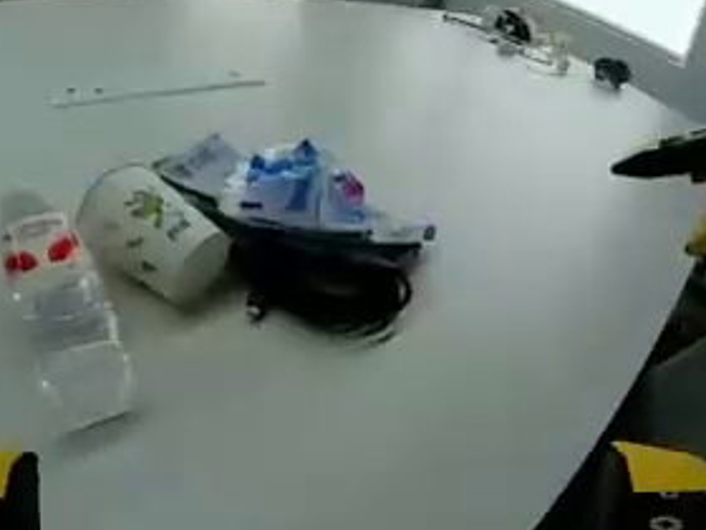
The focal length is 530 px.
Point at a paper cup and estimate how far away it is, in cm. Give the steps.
Location: (139, 223)
Endpoints: (127, 273), (179, 195)
Size in pixels = √((179 − 127)² + (273 − 195)²) = 94 px
Actual size ≈ 5.7 cm
Depth = focal length × actual size ÷ size in pixels = 530 × 5.7 ÷ 94 = 32.1 cm
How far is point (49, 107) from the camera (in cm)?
51.9
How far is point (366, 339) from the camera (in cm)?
34.0
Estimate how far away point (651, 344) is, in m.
0.40
